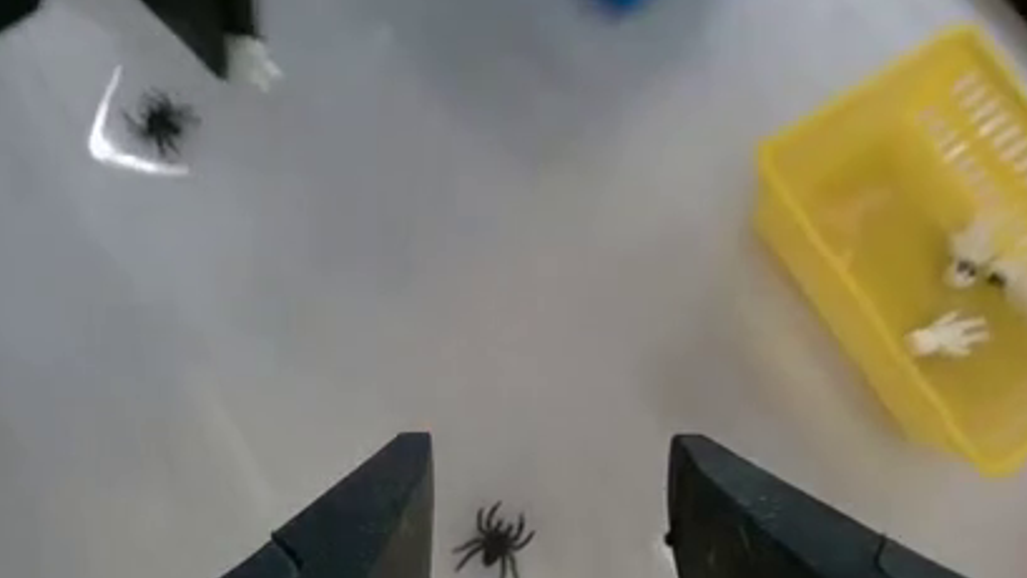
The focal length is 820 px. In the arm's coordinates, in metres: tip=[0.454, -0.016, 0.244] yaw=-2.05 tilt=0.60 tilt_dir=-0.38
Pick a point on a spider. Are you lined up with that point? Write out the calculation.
Spider: at (500, 539)
Spot straight below the gripper: (554, 521)
Offset right in the image ≈ -0.023 m
Offset up in the image ≈ -0.008 m
Image right, in the arm's axes = (cos(yaw), sin(yaw)) = (cos(-2.05), sin(-2.05)) = (-0.461, -0.887)
Image up, in the arm's axes = (-sin(yaw), cos(yaw)) = (0.887, -0.461)
Move = offset right × image right + offset up × image up = -0.023 × (-0.461, -0.887) + (-0.008) × (0.887, -0.461) = (0.004, 0.024) m
Goal = tip + move = (0.454, -0.016) + (0.004, 0.024) = (0.458, 0.008) m
Length of the move = √(0.004² + 0.024²) = 0.024 m
Lined up (within 0.02 m)? 0.024 ≥ 0.02, so no
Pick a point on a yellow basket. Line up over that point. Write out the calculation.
Yellow basket: at (935, 154)
Spot straight below the gripper: (554, 521)
Offset right in the image ≈ 0.176 m
Offset up in the image ≈ 0.162 m
Image right, in the arm's axes = (cos(yaw), sin(yaw)) = (cos(-2.05), sin(-2.05)) = (-0.461, -0.887)
Image up, in the arm's axes = (-sin(yaw), cos(yaw)) = (0.887, -0.461)
Move = offset right × image right + offset up × image up = 0.176 × (-0.461, -0.887) + 0.162 × (0.887, -0.461) = (0.063, -0.231) m
Goal = tip + move = (0.454, -0.016) + (0.063, -0.231) = (0.517, -0.247) m
Length of the move = √(0.063² + (-0.231)²) = 0.239 m
Lined up before the move (within 0.02 m)? 0.239 ≥ 0.02, so no
